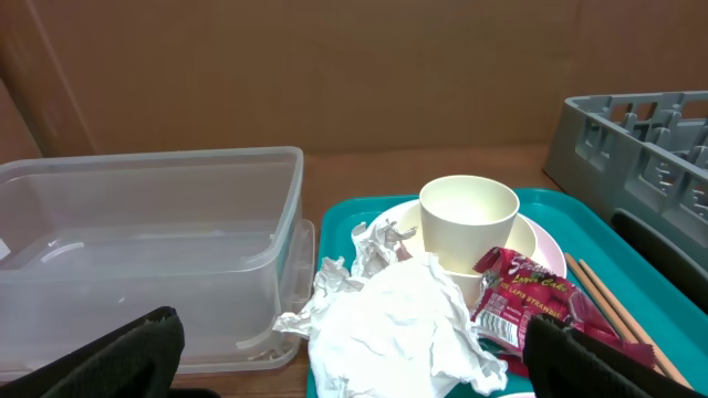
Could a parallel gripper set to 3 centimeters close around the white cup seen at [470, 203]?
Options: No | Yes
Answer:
No
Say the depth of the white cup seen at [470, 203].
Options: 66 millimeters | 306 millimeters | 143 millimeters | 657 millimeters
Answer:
306 millimeters
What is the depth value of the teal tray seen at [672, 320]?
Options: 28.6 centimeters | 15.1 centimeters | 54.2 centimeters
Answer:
28.6 centimeters
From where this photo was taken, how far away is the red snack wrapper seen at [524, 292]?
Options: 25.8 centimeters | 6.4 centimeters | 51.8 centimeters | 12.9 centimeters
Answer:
25.8 centimeters
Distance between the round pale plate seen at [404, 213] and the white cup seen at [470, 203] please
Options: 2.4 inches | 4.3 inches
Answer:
4.3 inches
